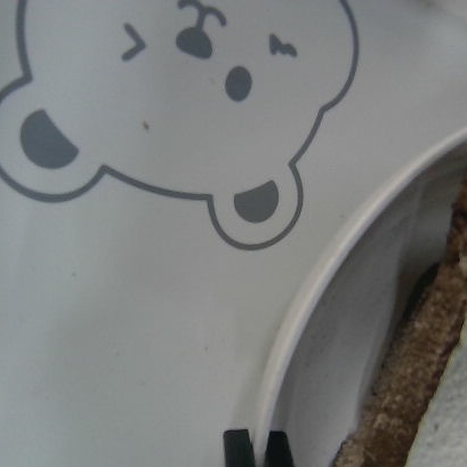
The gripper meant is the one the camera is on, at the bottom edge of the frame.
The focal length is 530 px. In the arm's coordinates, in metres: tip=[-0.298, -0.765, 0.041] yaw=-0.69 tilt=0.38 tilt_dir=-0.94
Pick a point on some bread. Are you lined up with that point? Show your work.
Bread: pixel (464, 439)
Where the gripper would land: (201, 403)
Offset right in the image ≈ 0.063 m
Offset up in the image ≈ 0.005 m (as if seen from straight overhead; perspective puts the point's pixel below the landing spot)
Image right, in the arm's axes = (cos(yaw), sin(yaw)) = (cos(-0.69), sin(-0.69)) = (0.771, -0.637)
Image up, in the arm's axes = (-sin(yaw), cos(yaw)) = (0.637, 0.771)
Move = offset right * image right + offset up * image up = 0.063 * (0.771, -0.637) + 0.005 * (0.637, 0.771) = (0.052, -0.036) m
Goal = tip + move = (-0.298, -0.765) + (0.052, -0.036) = (-0.246, -0.801) m
Length of the move = sqrt(0.052^2 + (-0.036)^2) = 0.063 m
Lined up (within 0.02 m)? 0.063 >= 0.02, so no
